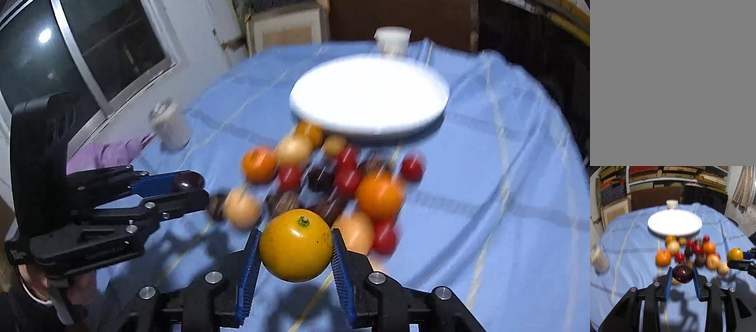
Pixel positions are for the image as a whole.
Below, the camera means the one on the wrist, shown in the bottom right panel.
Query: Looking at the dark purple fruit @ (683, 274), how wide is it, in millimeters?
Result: 30mm.
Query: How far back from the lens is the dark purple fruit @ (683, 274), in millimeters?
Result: 99mm.
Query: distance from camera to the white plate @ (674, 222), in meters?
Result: 0.375m.
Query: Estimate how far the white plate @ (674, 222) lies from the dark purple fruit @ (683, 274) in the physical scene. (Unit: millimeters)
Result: 325mm.
